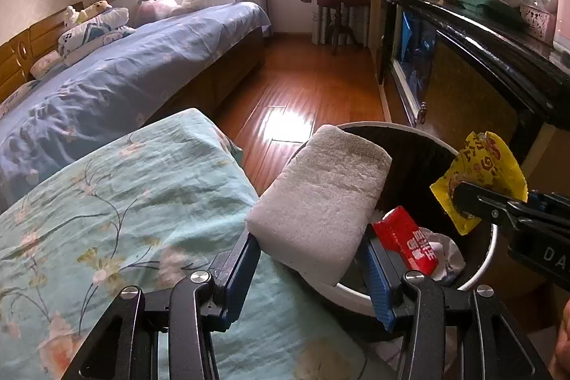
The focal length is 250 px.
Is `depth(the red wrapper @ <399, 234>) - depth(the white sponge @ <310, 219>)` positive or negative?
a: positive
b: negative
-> a: positive
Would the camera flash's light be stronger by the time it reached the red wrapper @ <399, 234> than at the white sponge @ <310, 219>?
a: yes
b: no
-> b: no
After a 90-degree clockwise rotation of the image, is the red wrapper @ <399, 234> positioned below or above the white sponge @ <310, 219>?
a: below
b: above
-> a: below
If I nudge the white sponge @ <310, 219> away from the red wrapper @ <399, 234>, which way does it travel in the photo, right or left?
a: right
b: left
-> b: left
